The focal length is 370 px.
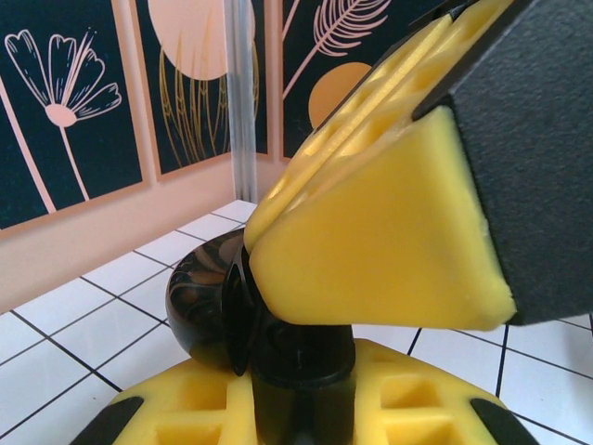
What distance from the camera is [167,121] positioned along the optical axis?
690 millimetres

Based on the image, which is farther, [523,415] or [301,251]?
[523,415]

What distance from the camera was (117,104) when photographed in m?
0.596

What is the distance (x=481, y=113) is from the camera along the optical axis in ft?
0.153

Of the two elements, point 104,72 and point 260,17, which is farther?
point 260,17

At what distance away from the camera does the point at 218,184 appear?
855 mm

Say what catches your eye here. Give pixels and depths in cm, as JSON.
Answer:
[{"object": "glossy black case", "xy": [199, 307], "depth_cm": 6.6}]

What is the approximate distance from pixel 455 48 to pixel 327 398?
0.064m

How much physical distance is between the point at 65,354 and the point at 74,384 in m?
0.055

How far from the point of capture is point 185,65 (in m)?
0.698

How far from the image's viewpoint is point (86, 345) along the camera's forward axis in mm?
454

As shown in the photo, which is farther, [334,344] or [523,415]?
[523,415]

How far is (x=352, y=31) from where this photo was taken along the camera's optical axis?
672 millimetres

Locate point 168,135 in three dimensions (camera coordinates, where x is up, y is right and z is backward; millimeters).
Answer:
(167, -244, -699)

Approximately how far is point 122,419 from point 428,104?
2.55 inches

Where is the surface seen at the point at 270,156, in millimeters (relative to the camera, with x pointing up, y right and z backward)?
(155, -61, -866)

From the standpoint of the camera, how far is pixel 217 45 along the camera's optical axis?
0.756 meters

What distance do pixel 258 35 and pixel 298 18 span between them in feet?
0.328
